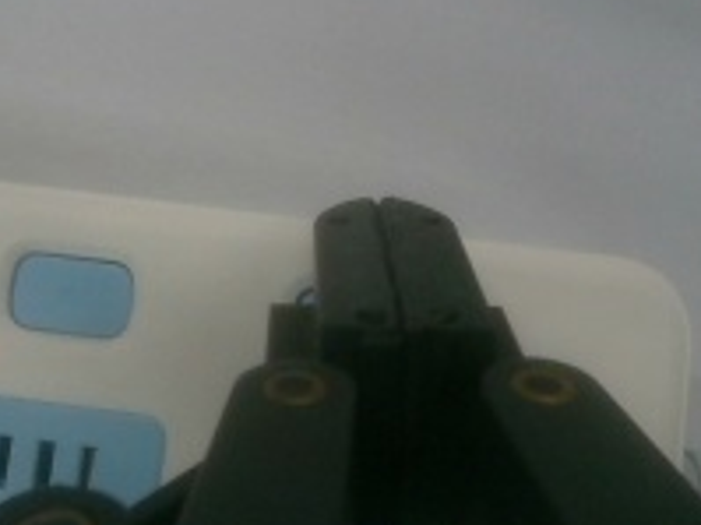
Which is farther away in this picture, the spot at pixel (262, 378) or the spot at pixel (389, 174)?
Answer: spot at pixel (389, 174)
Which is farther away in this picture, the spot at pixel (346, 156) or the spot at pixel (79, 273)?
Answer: spot at pixel (346, 156)
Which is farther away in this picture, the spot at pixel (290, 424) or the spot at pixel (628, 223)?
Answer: spot at pixel (628, 223)
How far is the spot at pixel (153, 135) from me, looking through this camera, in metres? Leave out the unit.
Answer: 0.142
